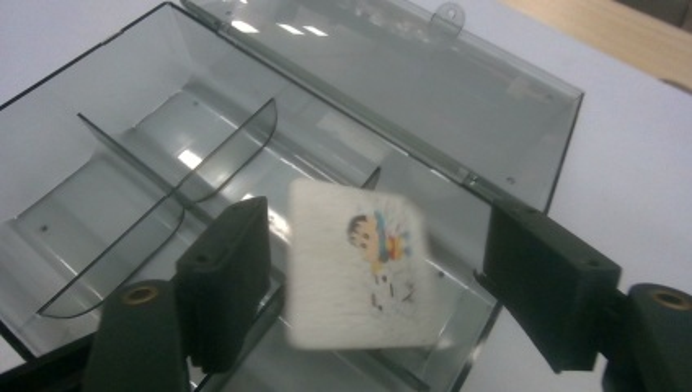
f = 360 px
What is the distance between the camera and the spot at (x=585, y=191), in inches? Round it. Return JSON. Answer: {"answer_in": 7}
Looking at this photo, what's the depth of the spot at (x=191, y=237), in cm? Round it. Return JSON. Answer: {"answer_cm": 16}
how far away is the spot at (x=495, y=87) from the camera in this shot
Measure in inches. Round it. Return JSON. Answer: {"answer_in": 8}
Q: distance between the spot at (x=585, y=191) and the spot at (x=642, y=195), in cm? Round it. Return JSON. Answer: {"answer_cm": 3}
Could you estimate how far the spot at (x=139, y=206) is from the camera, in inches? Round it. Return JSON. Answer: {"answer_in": 6}
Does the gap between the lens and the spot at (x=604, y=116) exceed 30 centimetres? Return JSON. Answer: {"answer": false}
